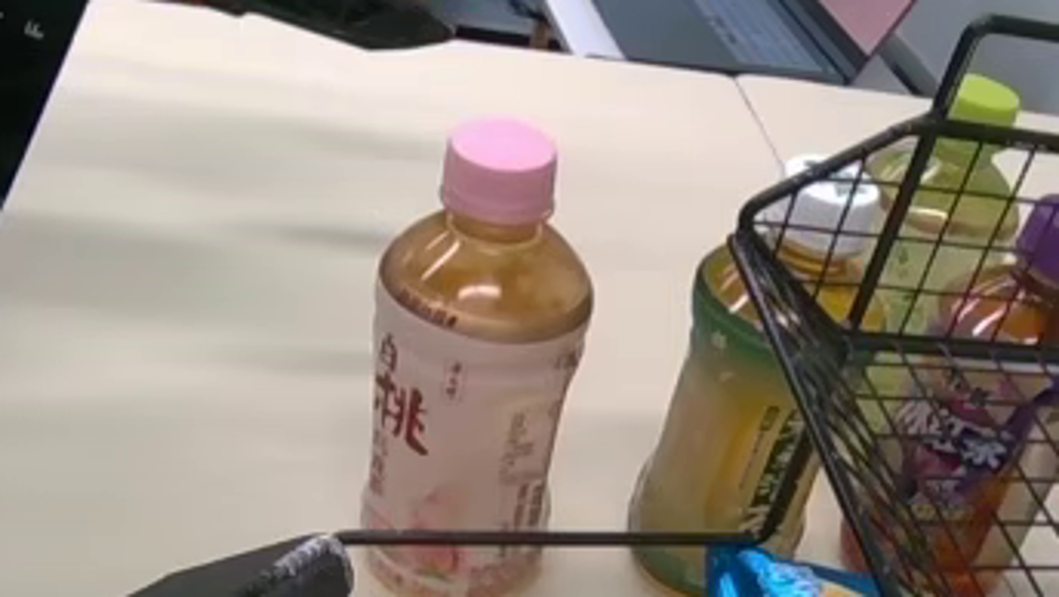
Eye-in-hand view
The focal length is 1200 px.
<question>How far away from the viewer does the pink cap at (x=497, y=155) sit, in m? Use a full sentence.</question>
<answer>From the lens, the pink cap at (x=497, y=155) is about 0.309 metres away.</answer>
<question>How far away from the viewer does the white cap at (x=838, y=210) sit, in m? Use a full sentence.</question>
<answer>From the lens, the white cap at (x=838, y=210) is about 0.325 metres away.</answer>
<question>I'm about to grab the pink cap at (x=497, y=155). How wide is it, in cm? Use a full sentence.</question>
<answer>For the pink cap at (x=497, y=155), the width is 2.8 centimetres.</answer>
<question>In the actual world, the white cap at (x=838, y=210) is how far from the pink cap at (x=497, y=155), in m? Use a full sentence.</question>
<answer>Going straight from the white cap at (x=838, y=210) to the pink cap at (x=497, y=155) covers 0.093 metres.</answer>
